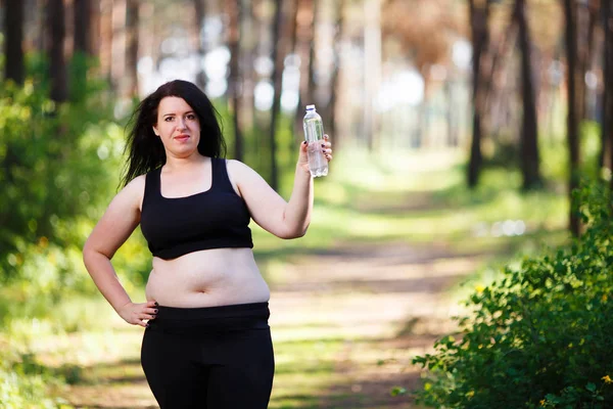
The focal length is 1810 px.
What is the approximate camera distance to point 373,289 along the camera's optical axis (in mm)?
25891

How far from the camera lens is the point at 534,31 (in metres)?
76.6

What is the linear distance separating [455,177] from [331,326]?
47.8 meters

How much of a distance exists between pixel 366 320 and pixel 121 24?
4233cm

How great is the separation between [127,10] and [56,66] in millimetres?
51500

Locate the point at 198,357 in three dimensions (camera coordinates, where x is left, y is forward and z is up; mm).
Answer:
(422, 7073, -598)

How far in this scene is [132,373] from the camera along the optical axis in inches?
636

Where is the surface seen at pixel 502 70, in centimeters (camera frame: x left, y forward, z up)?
(-839, 7745, 576)

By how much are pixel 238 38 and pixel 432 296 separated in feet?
93.4

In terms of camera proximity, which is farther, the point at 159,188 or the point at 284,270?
the point at 284,270

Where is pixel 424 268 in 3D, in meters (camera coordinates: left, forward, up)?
(-1.94, 29.63, -1.05)

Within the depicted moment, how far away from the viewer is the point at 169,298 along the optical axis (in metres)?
7.24

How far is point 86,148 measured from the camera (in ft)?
72.5

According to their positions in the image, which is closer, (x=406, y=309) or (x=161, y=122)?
(x=161, y=122)

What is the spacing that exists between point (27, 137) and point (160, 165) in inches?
514

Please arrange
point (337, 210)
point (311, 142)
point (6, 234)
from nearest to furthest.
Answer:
point (311, 142) → point (6, 234) → point (337, 210)

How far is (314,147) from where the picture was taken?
6958mm

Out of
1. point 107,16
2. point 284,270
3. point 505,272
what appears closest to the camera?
point 505,272

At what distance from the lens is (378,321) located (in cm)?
2107

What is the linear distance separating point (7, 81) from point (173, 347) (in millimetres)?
14250

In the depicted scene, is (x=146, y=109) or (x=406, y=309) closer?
(x=146, y=109)

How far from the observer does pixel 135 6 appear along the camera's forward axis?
69058 millimetres

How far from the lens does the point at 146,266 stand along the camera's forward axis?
75.5ft
